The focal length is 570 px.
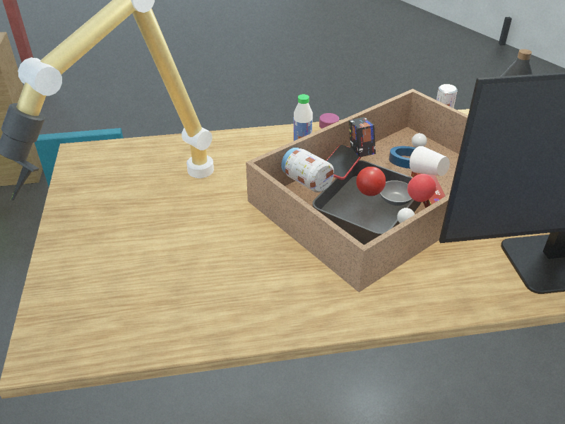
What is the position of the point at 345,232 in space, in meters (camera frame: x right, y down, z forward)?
(0.130, 0.043, 1.182)

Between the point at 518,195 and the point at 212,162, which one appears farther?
the point at 212,162

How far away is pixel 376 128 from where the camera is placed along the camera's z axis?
1.63 meters

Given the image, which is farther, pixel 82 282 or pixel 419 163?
pixel 419 163

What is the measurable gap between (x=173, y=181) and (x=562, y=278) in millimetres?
963

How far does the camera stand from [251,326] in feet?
3.75

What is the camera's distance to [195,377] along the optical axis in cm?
213.8

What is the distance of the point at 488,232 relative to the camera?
1.19 m

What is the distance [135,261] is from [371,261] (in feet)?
1.73

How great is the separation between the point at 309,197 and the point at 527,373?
4.160ft

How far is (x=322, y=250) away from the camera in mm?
1264

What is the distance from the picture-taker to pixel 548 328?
7.584 ft

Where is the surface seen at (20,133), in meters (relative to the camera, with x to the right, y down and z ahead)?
(-0.484, -0.144, 1.060)

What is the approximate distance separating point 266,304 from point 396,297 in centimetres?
27.3

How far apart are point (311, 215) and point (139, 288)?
0.40m

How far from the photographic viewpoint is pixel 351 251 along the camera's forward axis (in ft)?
3.86

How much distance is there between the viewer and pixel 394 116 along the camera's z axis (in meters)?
1.66

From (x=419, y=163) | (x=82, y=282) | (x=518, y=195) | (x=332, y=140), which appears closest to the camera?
(x=518, y=195)

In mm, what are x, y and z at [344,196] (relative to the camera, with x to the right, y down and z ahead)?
(158, -39, 1461)

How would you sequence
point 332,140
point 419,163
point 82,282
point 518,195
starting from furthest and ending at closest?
point 332,140, point 419,163, point 82,282, point 518,195

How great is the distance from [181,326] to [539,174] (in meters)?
0.76

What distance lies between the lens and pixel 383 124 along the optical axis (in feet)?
5.39
